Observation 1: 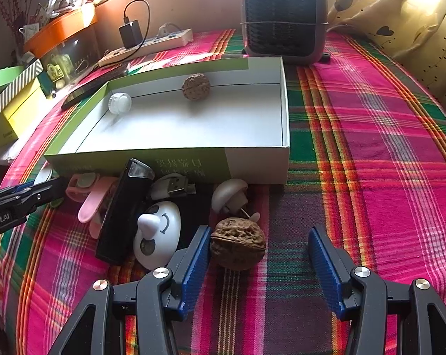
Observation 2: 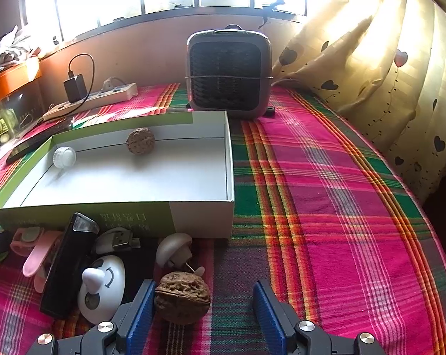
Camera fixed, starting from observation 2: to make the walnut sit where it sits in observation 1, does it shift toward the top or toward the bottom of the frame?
toward the top
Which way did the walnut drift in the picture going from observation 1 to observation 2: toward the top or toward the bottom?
toward the bottom
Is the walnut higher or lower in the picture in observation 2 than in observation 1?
lower
